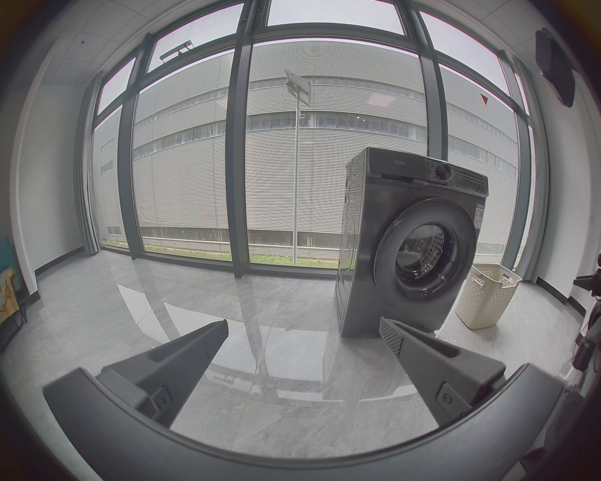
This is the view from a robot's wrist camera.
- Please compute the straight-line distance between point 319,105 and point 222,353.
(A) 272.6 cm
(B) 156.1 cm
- B
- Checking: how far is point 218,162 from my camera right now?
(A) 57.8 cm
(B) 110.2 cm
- B
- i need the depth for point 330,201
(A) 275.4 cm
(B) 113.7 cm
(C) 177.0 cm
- B
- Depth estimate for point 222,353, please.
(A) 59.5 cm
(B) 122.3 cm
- A
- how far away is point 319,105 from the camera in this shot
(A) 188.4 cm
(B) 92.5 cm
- B
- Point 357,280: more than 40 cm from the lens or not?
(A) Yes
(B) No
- A
